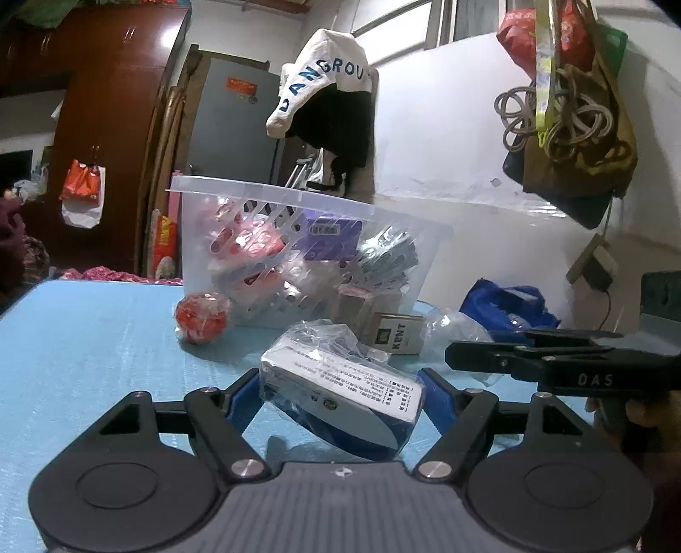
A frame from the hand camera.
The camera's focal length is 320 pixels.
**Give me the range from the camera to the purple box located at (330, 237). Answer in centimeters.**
The purple box located at (330, 237) sits about 27.9 cm away.

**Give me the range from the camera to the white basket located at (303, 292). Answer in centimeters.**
The white basket located at (303, 292) sits about 29.9 cm away.

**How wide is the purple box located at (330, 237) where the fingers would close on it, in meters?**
Probably around 0.051 m.

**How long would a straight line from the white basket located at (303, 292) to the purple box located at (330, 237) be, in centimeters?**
About 5.9 cm, straight-line.

